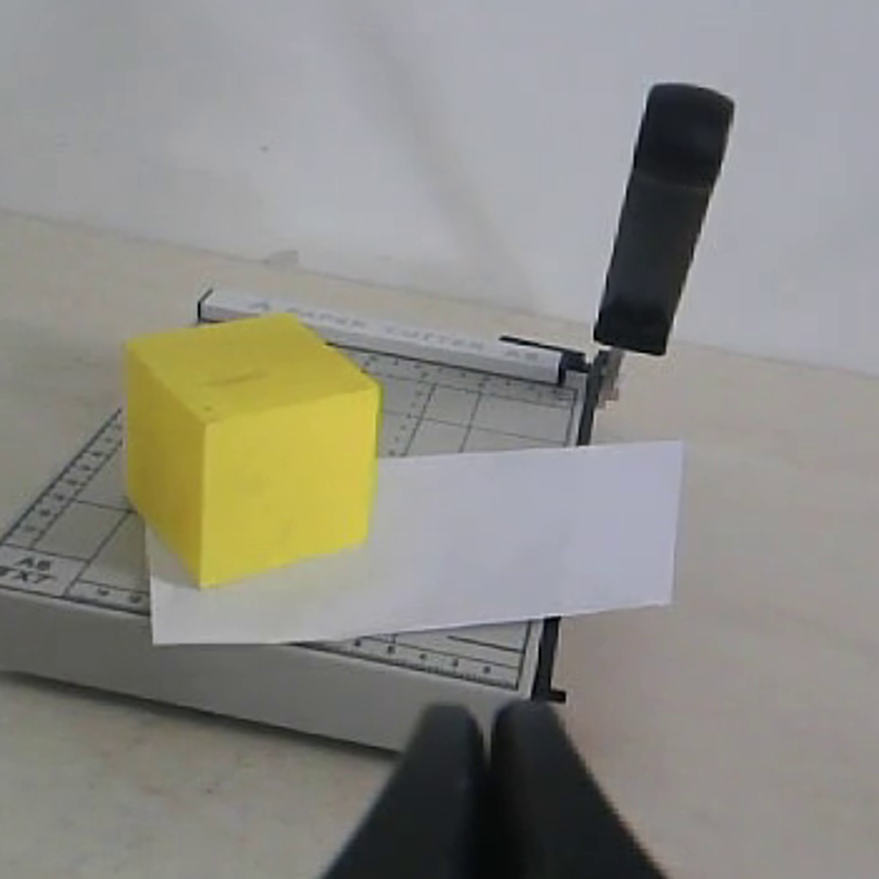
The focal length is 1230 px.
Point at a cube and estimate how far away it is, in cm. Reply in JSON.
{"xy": [251, 419], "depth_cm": 36.2}
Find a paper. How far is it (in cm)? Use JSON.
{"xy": [489, 537], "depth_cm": 42.7}
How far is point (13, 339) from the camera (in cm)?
59.1
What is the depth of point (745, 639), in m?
0.460
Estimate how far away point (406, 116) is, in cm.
65.0
